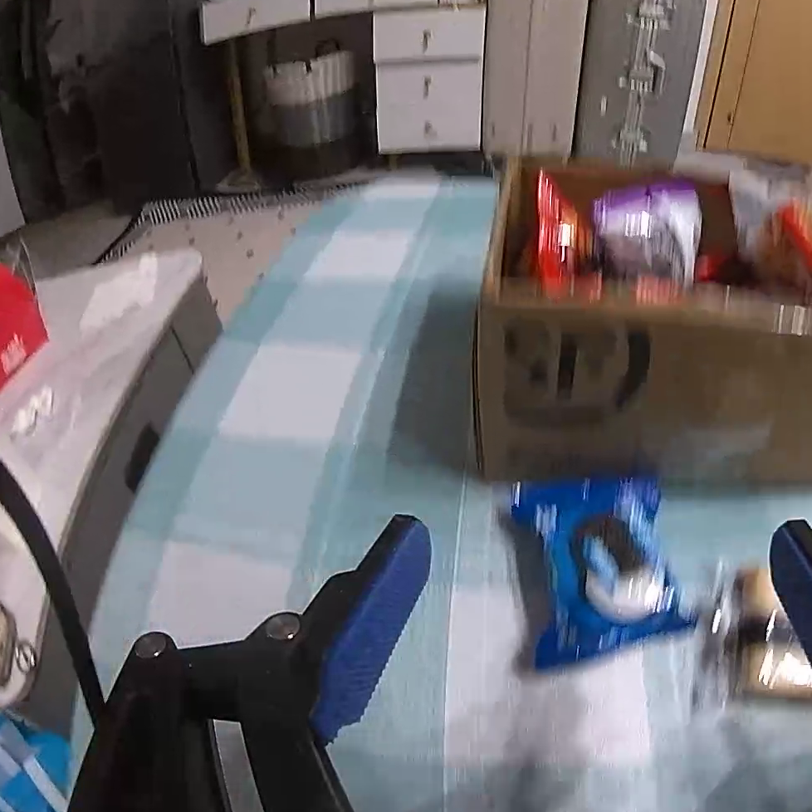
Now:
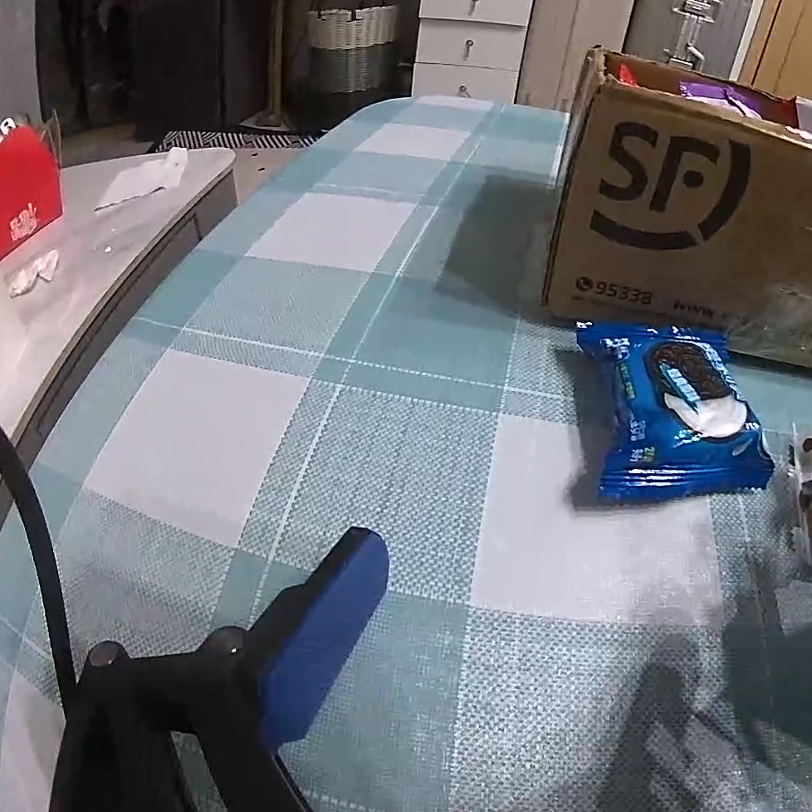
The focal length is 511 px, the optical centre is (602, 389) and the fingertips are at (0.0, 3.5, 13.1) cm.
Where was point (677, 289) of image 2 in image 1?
[603, 447]
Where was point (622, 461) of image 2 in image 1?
[552, 639]
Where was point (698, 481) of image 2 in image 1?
[625, 642]
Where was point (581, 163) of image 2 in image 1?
[485, 362]
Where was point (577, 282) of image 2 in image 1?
[507, 453]
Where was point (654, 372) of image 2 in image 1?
[577, 554]
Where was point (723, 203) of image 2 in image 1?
[629, 378]
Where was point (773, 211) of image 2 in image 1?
[683, 374]
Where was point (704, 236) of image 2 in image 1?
[616, 406]
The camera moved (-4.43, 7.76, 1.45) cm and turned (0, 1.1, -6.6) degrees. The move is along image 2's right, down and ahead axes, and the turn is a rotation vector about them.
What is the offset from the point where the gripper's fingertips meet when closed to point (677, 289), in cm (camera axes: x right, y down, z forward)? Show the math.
Match in image 1: (603, 447)
Lens distortion: small
With the camera's turn undone = (603, 447) rotated by (0, -1.1, 6.6) degrees = (587, 446)
Parallax in y = 446 − 289 = 157 px
Pixels from centre = 446 − 389 = 57 px
Depth = (focal length × move down − pixels from centre × move ahead) ÷ parallax = (511 × 7.76 − 57 × 1.45) ÷ 157 = (3965.36 − 82.65) ÷ 157 = 3882.71 ÷ 157 = 24.7 cm
Right of the camera = (x − centre x) × depth ÷ focal length = (677 − 602) × 24.7 ÷ 511 = 3.6 cm
Down from the camera = (y − centre y) × depth ÷ focal length = (289 − 389) × 24.7 ÷ 511 = -4.8 cm
Offset = (right, down, depth) − fingertips = (3.6, -4.8, 24.7) − (0.0, 3.5, 13.1) = (3.6, -8.3, 11.6) cm
Between the fingers? no
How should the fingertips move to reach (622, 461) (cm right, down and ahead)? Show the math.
Match in image 1: (552, 639)
Lens distortion: too large to triangulate
Depth by eye ≈ 18.4 cm
Right of the camera = (x − centre x) × depth ÷ focal length = (622 − 602) × 18.4 ÷ 511 = 0.7 cm
Down from the camera = (y − centre y) × depth ÷ focal length = (461 − 389) × 18.4 ÷ 511 = 2.6 cm
Offset = (right, down, depth) − fingertips = (0.7, 2.6, 18.4) − (0.0, 3.5, 13.1) = (0.7, -0.9, 5.3) cm
Between the fingers? no
